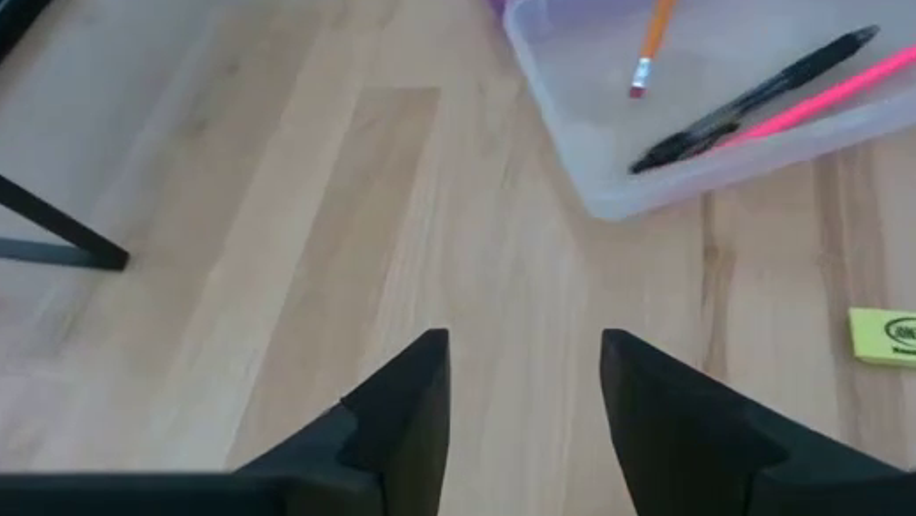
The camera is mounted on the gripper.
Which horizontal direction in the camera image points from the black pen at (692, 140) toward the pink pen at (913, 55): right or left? right
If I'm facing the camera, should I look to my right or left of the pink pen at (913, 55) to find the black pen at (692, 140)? right
